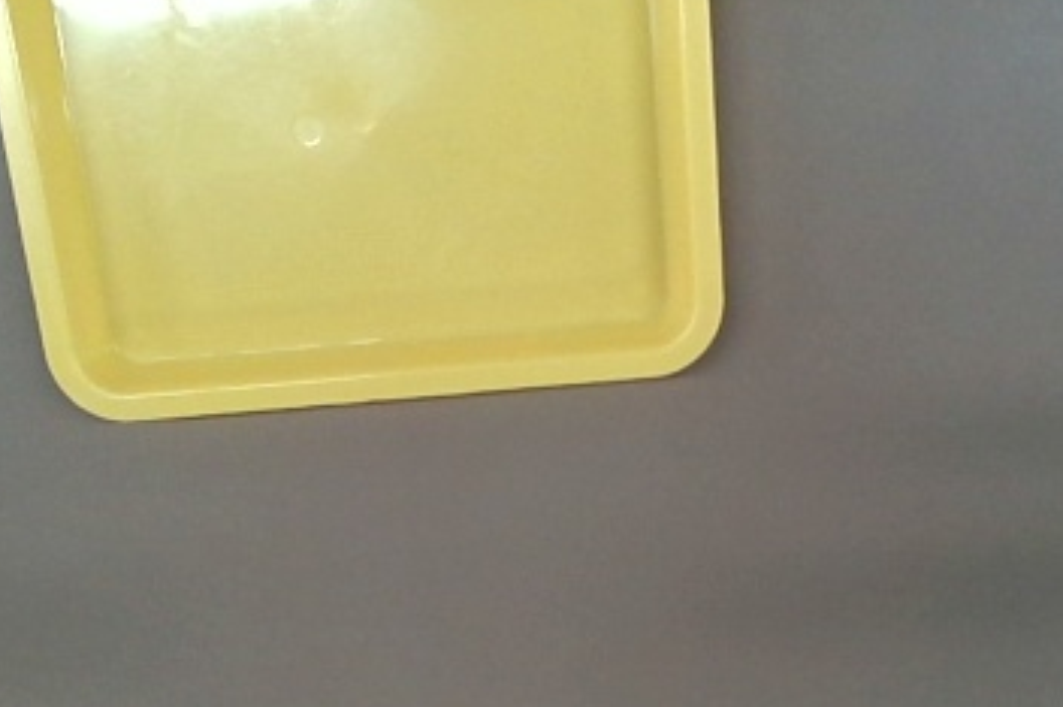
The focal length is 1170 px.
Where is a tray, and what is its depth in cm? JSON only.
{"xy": [357, 113], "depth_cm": 57.4}
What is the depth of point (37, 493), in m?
0.620
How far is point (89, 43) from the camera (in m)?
0.564
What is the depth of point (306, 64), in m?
0.568
